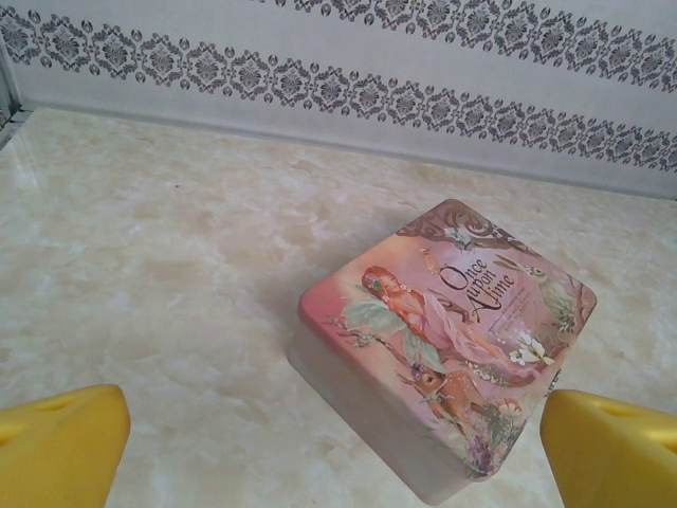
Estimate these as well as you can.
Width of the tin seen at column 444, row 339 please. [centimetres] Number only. 17.9
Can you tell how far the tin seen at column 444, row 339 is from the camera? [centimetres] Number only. 32.2
